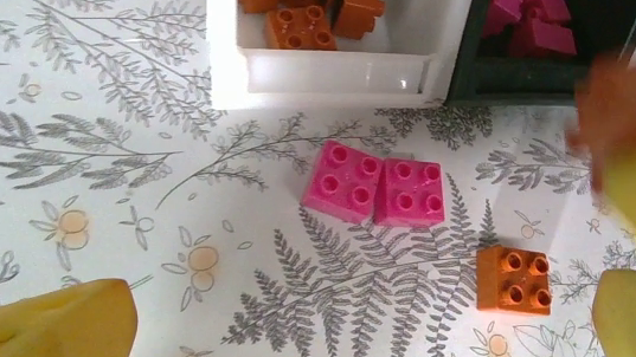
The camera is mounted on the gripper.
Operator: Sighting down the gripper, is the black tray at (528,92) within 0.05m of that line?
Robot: no
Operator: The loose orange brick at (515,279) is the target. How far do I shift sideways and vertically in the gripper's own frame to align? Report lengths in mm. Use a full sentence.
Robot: To center the loose orange brick at (515,279) on the tool axis, the gripper moves 80mm right and 99mm down.
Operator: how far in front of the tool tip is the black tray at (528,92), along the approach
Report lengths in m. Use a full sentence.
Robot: Along the gripper's pointing direction, the black tray at (528,92) lies ahead of the fingertips by 0.180m.
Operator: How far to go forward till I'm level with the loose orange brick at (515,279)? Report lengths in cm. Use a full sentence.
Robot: Depth-wise, along the approach, the loose orange brick at (515,279) lies in front of the fingers by 10.8cm.
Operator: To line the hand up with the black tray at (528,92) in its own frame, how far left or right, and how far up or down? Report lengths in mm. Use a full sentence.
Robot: In the gripper's frame, pointing the fingers straight at the black tray at (528,92) calls for a shift of 98mm right and 25mm down.
